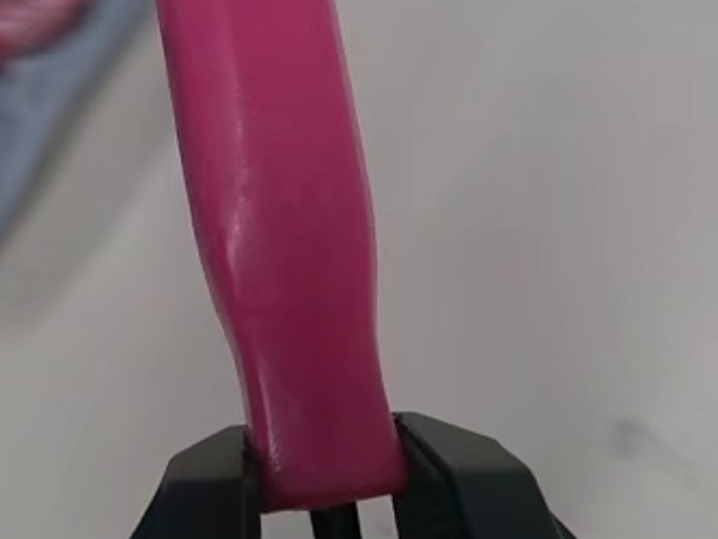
Prompt: What's the 3D distance the pink-handled screwdriver at (266, 173) to point (712, 496)? Answer in a sentence.
Response: The vector from the pink-handled screwdriver at (266, 173) to point (712, 496) has a length of 14.6 cm.

Prompt: Give the depth of the pink-handled screwdriver at (266, 173) relative to the camera. Answer in a sentence.
Response: In this image, the depth of the pink-handled screwdriver at (266, 173) is roughly 9.2 cm.

Prompt: What's the camera depth reading for point (477, 512)? Tell me briefly.
Response: Looking through the camera, point (477, 512) is about 7.4 cm away.

Prompt: Okay, point (277, 374) versus point (712, 496): which one's closer to the camera? Answer in a sentence.
Response: Comparing how far point (277, 374) and point (712, 496) are from the camera, the nearer is point (277, 374).

Prompt: What distance is point (236, 432) from the camera at? Tell me briefly.
Response: The camera's distance to point (236, 432) comes out to 9.6 cm.

Prompt: If I'm looking through this camera, how far away is point (309, 453)? Answer in a sentence.
Response: Seen from the camera, point (309, 453) lies at a depth of 8.7 cm.

Prompt: Please report the distance between the lens and point (240, 302). Tell me briefly.
Response: Point (240, 302) is at a depth of 9.0 cm.

